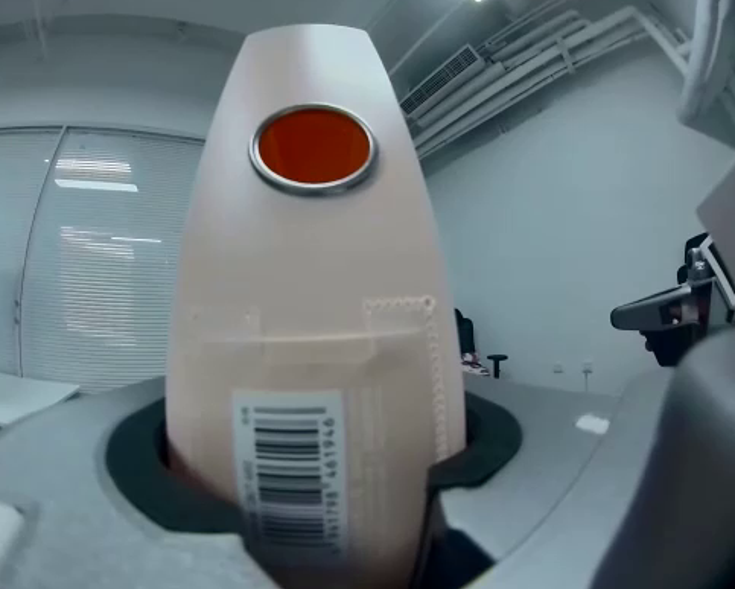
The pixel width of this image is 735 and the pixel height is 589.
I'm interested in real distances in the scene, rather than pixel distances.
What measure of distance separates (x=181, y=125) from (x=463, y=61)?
2357mm

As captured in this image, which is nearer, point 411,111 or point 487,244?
point 411,111

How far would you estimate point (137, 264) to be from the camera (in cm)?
87.4

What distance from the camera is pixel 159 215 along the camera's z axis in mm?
949

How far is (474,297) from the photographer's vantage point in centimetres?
241.0

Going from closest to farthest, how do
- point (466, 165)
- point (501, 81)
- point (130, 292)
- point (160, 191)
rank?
point (130, 292), point (160, 191), point (501, 81), point (466, 165)

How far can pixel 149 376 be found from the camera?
35.30 inches

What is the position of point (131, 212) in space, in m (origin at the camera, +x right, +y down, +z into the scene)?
(-1.336, -0.423, 0.835)

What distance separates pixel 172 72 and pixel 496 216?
10.746 ft

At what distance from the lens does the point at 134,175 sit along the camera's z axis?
82.4 centimetres

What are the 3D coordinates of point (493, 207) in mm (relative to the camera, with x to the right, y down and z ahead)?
(1353, -853, 2221)

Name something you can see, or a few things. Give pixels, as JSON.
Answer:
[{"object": "box file", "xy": [309, 324]}]

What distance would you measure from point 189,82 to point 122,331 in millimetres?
1890

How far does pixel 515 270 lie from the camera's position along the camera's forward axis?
2.106 metres

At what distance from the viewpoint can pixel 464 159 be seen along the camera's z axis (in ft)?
7.852

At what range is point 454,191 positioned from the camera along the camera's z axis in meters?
2.532

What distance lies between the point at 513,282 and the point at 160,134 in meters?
3.147
